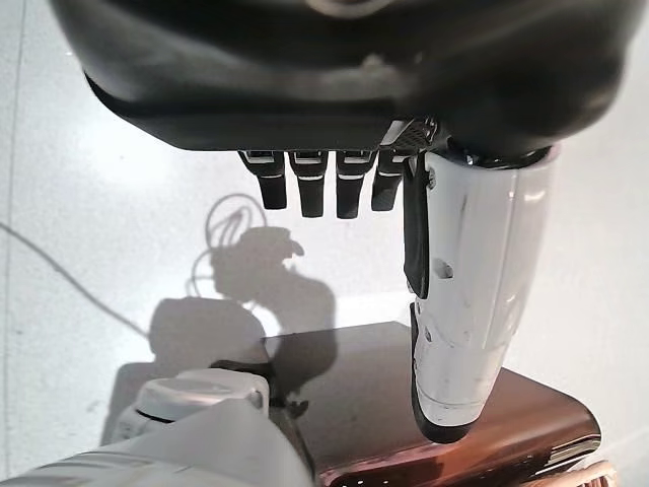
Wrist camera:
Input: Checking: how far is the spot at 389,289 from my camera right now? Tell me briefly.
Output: Depth: 66.1cm.
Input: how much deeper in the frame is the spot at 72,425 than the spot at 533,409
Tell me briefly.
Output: About 15.7cm.
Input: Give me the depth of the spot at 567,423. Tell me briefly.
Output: 30.4cm from the camera.
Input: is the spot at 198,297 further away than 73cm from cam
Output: no
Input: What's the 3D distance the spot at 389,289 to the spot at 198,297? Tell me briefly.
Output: Best guess: 35.7cm.
